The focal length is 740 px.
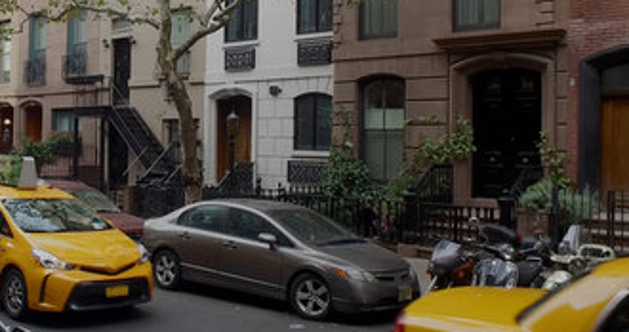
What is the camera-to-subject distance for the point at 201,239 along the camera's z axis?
1030cm

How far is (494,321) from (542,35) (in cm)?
1079

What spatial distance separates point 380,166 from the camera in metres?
17.4

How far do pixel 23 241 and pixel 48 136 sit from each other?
57.4 feet

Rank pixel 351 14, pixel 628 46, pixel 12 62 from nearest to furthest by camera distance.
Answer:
pixel 628 46 < pixel 351 14 < pixel 12 62

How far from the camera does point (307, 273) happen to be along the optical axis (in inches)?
368

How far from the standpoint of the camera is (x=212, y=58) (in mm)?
20378

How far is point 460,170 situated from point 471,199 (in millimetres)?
625

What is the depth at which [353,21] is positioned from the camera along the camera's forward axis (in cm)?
1746

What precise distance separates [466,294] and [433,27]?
11335mm

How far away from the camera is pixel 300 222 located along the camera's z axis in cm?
1018

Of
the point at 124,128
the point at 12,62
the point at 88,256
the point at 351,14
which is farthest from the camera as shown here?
the point at 12,62

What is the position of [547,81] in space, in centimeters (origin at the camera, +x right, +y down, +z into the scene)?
(439, -165, 1502)

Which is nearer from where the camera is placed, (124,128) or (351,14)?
(351,14)

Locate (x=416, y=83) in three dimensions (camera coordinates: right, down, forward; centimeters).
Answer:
(215, -182, 1653)

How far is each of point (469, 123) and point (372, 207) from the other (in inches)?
109

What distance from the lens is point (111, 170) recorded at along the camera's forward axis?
23.8 metres

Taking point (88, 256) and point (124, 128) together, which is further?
point (124, 128)

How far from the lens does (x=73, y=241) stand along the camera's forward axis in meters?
8.49

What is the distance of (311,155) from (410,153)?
2909 millimetres

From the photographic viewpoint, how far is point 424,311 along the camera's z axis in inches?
209

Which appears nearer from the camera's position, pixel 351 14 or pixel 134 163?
pixel 351 14

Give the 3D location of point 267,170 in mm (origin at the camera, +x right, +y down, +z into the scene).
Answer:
(-1249, 119, 19301)
